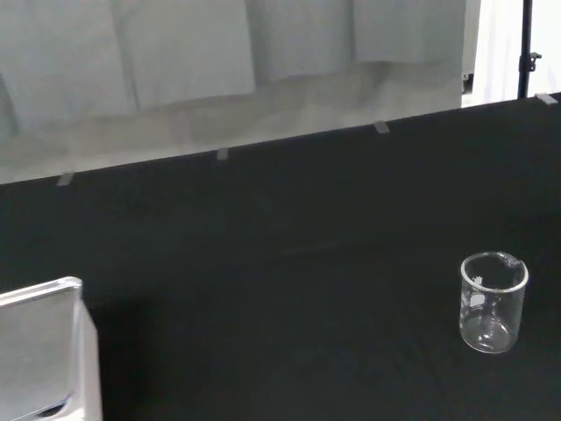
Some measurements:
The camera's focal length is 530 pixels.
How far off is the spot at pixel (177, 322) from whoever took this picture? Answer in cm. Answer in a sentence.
In this image, the depth of the spot at pixel (177, 322) is roughly 56.8 centimetres.
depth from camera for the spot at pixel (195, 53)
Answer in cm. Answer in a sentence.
The camera's distance to the spot at pixel (195, 53) comes out to 102.6 centimetres.
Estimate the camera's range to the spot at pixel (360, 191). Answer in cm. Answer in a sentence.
The camera's distance to the spot at pixel (360, 191) comes out to 73.6 centimetres.
